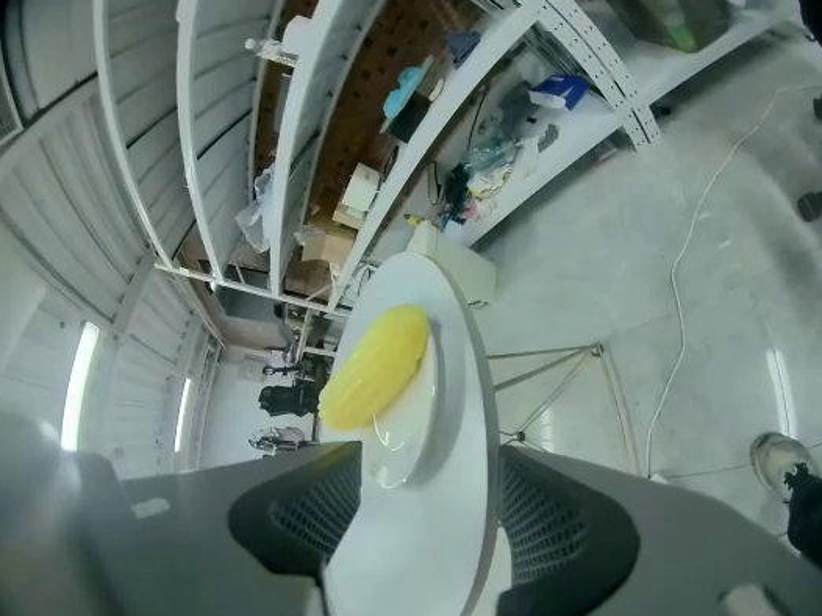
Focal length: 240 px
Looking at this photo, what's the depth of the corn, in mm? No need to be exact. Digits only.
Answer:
144
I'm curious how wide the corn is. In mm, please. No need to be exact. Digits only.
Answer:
42
